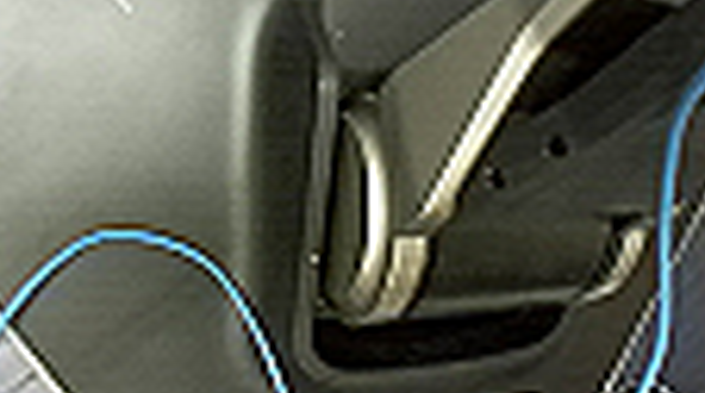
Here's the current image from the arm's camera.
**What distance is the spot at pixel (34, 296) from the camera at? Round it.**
0.30 metres.

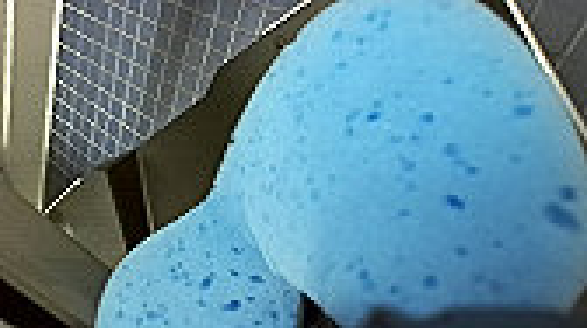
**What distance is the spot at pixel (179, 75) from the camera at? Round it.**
0.65 metres.

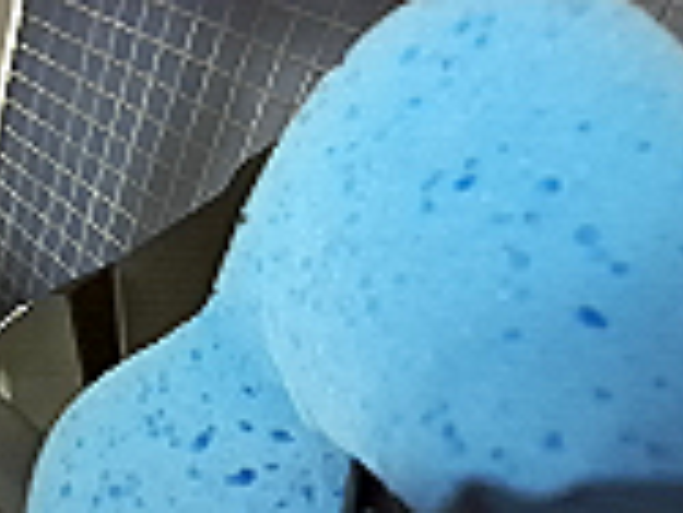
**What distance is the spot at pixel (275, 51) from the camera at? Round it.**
0.60 metres.

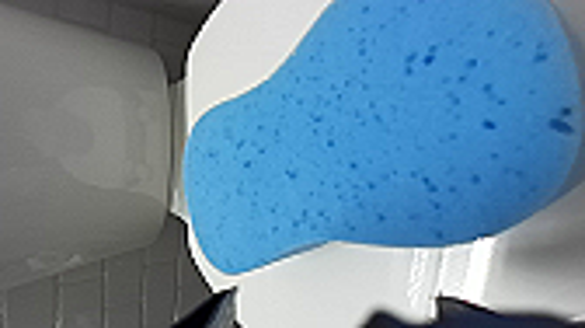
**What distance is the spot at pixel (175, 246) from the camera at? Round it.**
0.74 metres.

